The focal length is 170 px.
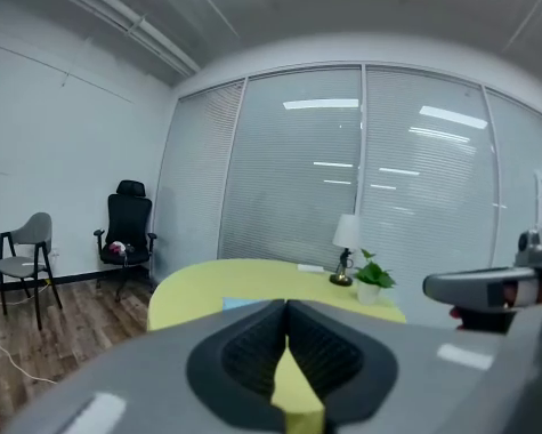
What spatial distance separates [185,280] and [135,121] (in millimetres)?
2108

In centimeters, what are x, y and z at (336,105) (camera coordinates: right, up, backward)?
(48.8, 84.9, -111.5)

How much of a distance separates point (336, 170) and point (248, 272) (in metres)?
0.865

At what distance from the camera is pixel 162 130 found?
1919 mm

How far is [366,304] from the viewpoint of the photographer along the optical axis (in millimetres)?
609

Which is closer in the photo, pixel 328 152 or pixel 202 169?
pixel 328 152

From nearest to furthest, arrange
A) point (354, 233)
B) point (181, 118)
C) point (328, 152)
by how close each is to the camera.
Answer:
point (354, 233) → point (328, 152) → point (181, 118)

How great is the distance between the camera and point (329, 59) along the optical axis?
112.6 cm

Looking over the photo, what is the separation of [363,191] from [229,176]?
1.068 metres

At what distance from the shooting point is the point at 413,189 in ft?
2.967

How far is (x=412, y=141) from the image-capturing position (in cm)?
90.1

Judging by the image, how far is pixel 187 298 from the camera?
0.520 m

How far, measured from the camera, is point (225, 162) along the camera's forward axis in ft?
4.861

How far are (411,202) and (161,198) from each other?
7.844ft

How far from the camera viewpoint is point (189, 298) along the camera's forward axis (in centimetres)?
52.5

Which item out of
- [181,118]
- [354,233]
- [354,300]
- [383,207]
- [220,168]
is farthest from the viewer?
[181,118]

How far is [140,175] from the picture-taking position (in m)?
1.789

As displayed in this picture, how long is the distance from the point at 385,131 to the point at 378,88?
0.391 metres

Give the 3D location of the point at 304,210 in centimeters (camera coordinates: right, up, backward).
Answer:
(23.3, 4.4, -119.3)

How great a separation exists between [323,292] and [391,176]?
2.832ft

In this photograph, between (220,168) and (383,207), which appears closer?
(383,207)

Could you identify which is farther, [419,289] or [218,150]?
[218,150]

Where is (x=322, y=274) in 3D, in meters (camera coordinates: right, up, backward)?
(0.305, -0.348, -0.976)
